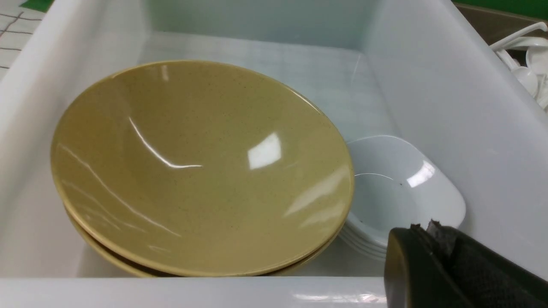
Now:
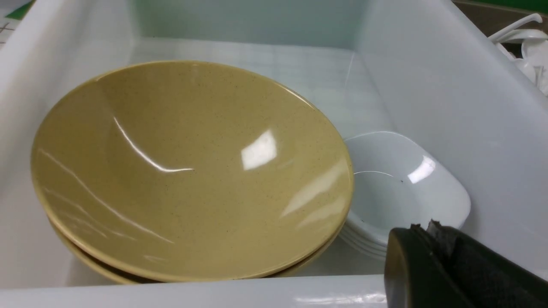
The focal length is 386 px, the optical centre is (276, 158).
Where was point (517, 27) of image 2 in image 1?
[523, 35]
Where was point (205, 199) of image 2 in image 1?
[211, 195]
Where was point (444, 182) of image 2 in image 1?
[442, 187]
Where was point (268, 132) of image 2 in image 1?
[274, 133]
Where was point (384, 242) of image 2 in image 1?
[382, 243]
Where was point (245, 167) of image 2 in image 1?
[251, 166]
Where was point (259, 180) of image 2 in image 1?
[263, 178]
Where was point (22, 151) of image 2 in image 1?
[41, 145]
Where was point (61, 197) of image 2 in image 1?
[78, 191]
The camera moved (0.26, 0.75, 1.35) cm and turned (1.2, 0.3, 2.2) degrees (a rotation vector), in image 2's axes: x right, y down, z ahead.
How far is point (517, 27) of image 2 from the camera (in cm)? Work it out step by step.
In image 1: (523, 35)
Lens distortion: small
Corrected for the turn = (523, 35) rotated by (-1.2, -0.3, -2.2) degrees = (514, 35)
Parallax in y = 35 - 27 = 8 px, too small to triangulate
Depth ≈ 62.3 cm
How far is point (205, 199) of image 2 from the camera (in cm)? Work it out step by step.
In image 1: (211, 195)
Lens distortion: small
Corrected for the turn = (211, 195) rotated by (-1.2, -0.3, -2.2) degrees = (210, 206)
Parallax in y = 206 - 199 = 7 px, too small to triangulate
Depth ≈ 33.6 cm
